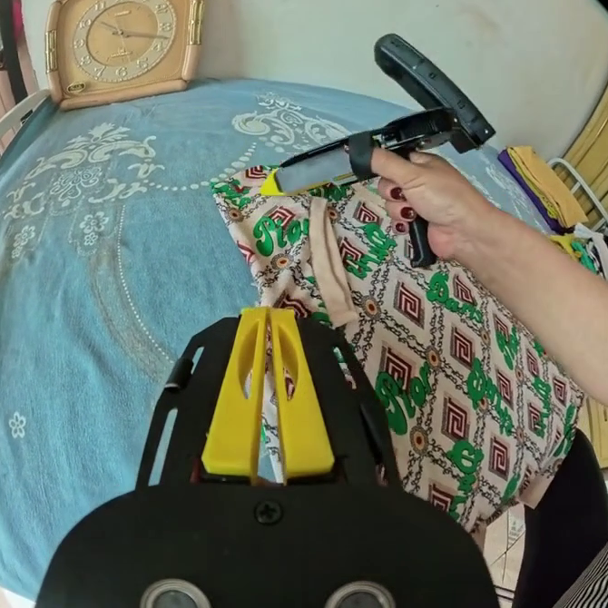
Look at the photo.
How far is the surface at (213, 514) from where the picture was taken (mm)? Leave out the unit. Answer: 41
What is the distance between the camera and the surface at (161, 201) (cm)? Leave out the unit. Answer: 28.0
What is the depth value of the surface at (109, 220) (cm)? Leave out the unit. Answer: 24.7
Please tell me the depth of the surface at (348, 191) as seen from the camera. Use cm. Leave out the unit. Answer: 36.8
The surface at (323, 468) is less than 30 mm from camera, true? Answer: no
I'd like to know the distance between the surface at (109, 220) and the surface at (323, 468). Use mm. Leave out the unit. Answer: 344
